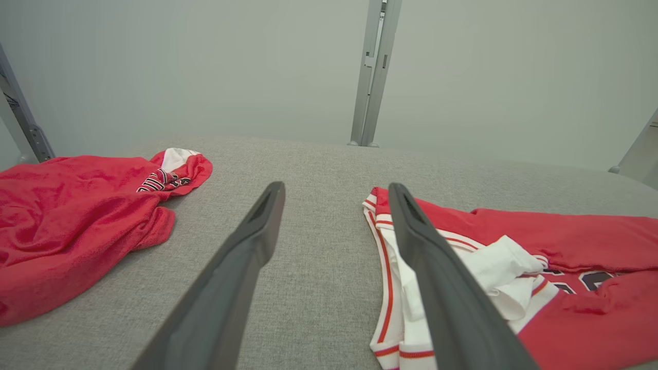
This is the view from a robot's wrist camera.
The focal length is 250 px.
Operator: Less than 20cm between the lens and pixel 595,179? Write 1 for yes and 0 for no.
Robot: 0
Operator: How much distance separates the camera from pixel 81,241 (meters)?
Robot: ~0.194m.
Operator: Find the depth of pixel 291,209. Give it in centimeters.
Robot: ~29.3cm.
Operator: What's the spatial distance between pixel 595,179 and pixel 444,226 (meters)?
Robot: ~0.445m.
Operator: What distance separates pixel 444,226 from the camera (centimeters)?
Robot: ~26.3cm.
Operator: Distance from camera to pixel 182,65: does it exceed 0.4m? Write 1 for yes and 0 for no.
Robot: 1
